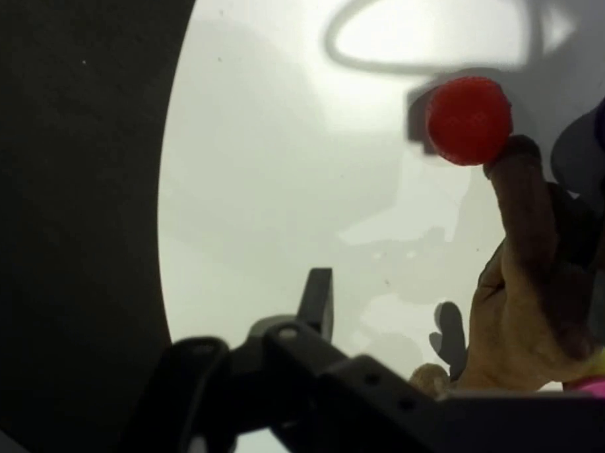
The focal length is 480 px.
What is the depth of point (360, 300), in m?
0.345
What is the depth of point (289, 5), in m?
0.260
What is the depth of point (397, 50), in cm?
26.3
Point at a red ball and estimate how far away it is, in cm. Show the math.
Position in the image: (468, 109)
Edges: (469, 76), (469, 165)
Size in the image = 165 - 76 = 89 px
True size ≈ 4.3 cm
Distance = focal length · true size / size in the image = 480 · 4.3 / 89 = 23.2 cm
